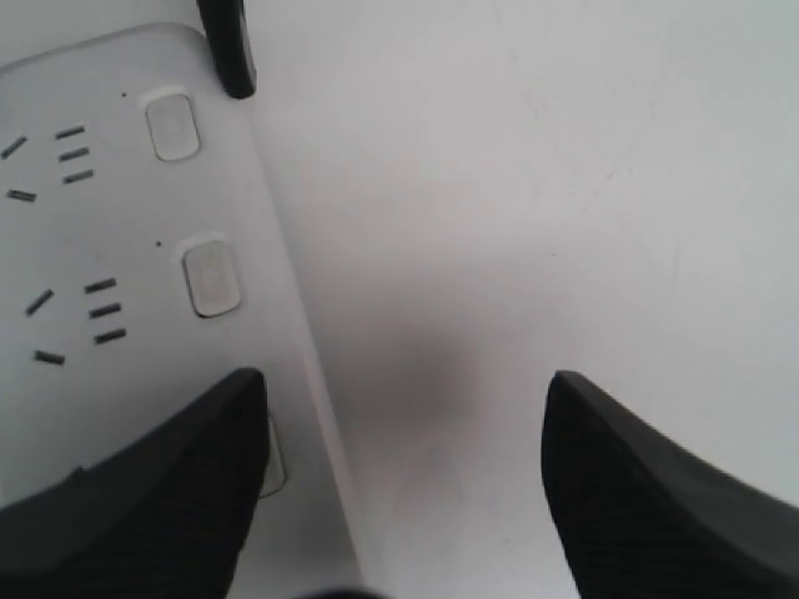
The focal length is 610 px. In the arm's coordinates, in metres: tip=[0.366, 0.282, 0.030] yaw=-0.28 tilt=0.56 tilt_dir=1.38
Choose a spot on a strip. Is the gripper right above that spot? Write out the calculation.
Strip: at (48, 293)
Going straight down, the gripper lands at: (409, 432)
Error right in the picture ≈ -0.084 m
Error up in the picture ≈ 0.032 m
Picture right, in the arm's axes = (cos(yaw), sin(yaw)) = (cos(-0.28), sin(-0.28)) = (0.961, -0.276)
Picture up, in the arm's axes = (-sin(yaw), cos(yaw)) = (0.276, 0.961)
Move = error right * picture right + error up * picture up = -0.084 * (0.961, -0.276) + 0.032 * (0.276, 0.961) = (-0.072, 0.054) m
New position = tip + move = (0.366, 0.282) + (-0.072, 0.054) = (0.294, 0.336) m
Distance to move = sqrt((-0.072)^2 + 0.054^2) = 0.090 m
Lined up (within 0.02 m)? 0.090 >= 0.02, so no
